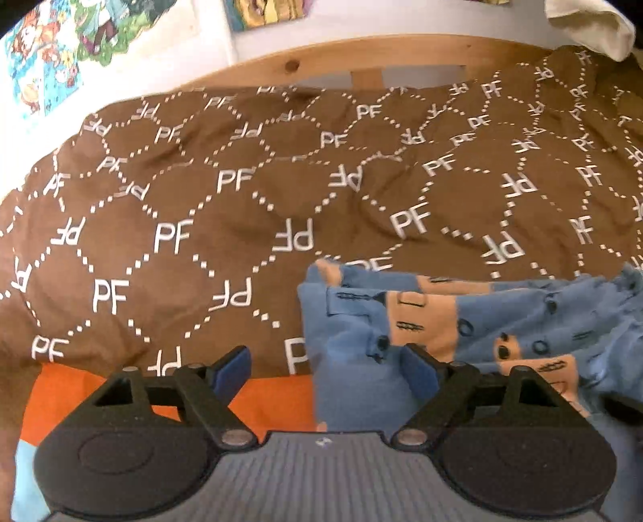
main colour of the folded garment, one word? Blue
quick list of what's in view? patterned bedding, folded garment, wooden headboard, wall pictures, gripper
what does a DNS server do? It translates domain names into IP addresses.
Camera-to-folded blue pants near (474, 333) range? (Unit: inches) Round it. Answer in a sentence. The distance from the camera to the folded blue pants near (474, 333) comes out to 5 inches.
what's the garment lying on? It's lying on a bed with patterned bedding.
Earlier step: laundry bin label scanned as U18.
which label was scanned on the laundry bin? The laundry bin label was U18.
